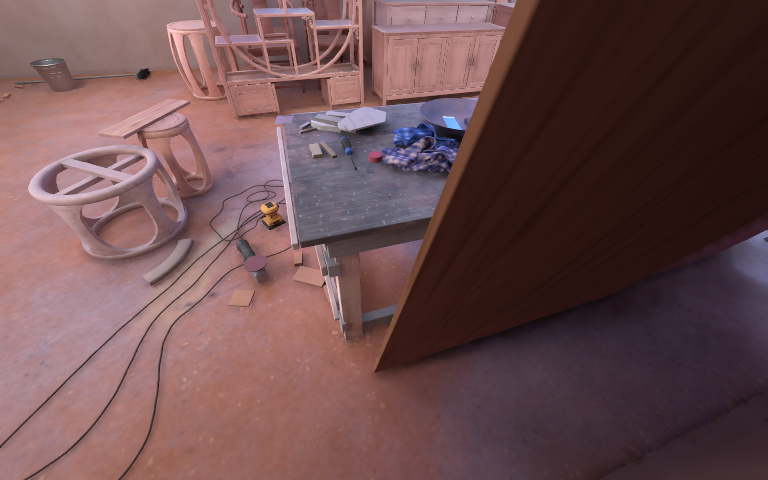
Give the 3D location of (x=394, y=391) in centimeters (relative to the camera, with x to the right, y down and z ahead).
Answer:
(3.9, 56.3, 110.1)

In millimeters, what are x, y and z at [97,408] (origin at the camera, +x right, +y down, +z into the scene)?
(-1000, 588, 1034)

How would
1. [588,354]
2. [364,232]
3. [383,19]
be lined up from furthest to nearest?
[383,19] → [588,354] → [364,232]

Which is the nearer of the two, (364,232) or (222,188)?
(364,232)

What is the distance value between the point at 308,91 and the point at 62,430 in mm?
3354

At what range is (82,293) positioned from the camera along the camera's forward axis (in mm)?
1368

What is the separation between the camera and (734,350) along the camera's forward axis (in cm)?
125.7

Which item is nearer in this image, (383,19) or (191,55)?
(383,19)

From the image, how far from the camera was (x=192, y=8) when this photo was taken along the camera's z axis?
11.494ft

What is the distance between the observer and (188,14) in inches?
138.84

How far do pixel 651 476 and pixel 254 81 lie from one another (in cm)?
327.6

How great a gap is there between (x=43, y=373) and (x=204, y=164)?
1.23m

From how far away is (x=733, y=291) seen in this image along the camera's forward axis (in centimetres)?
148.4

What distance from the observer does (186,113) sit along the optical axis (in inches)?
112.32

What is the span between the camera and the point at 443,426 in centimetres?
102.4

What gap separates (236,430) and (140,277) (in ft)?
3.08

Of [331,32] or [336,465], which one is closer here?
[336,465]

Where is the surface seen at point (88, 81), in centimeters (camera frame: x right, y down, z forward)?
(-341.2, -183.0, 342.1)

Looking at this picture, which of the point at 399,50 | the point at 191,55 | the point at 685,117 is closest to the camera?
the point at 685,117

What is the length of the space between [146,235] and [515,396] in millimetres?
1988

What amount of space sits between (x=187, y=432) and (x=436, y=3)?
397.7 cm

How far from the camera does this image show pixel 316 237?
2.587 feet

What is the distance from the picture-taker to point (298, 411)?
104.5cm
